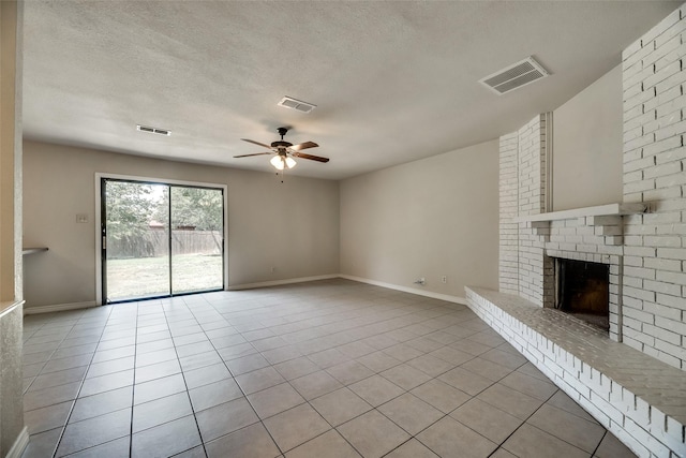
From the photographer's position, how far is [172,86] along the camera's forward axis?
2.70 metres

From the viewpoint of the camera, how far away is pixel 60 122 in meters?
3.60

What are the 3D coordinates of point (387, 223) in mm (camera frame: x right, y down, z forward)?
(1014, -122, 6348)

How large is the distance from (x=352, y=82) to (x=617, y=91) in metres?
2.33

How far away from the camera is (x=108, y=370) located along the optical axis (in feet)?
8.59

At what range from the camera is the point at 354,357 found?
2.85 m

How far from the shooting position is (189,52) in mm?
2186

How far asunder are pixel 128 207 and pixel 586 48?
671 centimetres

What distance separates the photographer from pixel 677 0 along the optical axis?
1.78 m

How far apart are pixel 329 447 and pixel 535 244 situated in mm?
3359

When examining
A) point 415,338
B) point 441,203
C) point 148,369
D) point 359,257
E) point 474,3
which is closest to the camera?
point 474,3

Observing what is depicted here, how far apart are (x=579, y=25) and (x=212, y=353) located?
4.22 metres

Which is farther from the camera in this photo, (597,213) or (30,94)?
(30,94)

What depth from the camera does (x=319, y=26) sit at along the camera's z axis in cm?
192

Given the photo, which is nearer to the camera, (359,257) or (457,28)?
(457,28)

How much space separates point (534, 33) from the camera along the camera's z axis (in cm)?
201

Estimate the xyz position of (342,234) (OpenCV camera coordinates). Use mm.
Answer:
(-15, 149, 7754)

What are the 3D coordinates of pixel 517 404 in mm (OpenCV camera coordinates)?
(1300, 1312, 2078)

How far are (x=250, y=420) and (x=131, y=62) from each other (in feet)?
9.72

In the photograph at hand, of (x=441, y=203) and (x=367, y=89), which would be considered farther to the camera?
(x=441, y=203)

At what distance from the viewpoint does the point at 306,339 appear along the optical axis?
3.35 meters

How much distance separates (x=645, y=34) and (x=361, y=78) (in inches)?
83.6

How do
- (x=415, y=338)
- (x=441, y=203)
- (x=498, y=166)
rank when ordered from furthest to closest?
(x=441, y=203)
(x=498, y=166)
(x=415, y=338)
